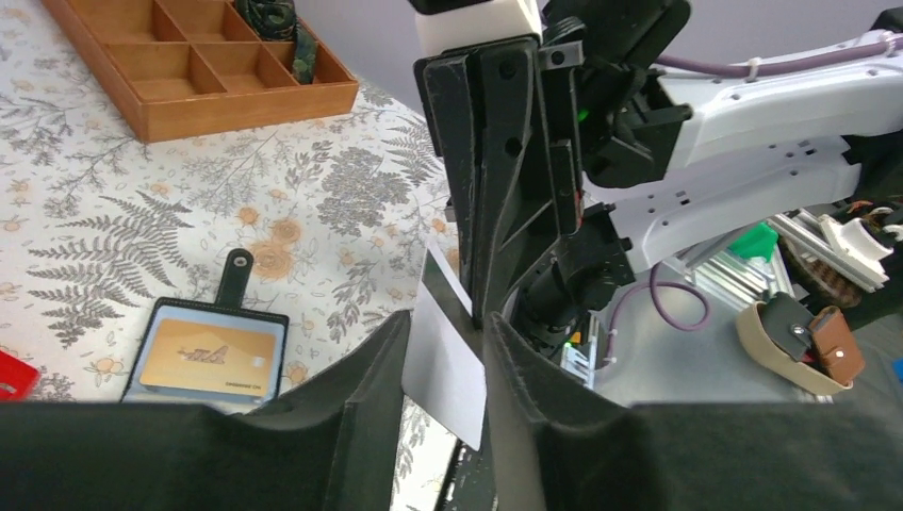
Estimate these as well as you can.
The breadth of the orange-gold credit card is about 51 millimeters.
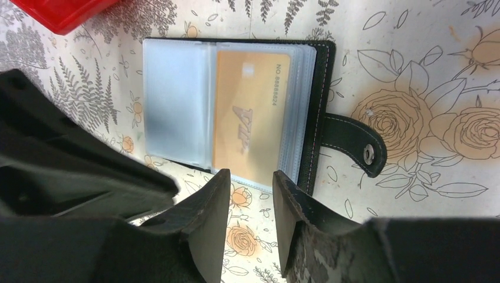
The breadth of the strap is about 20 millimeters.
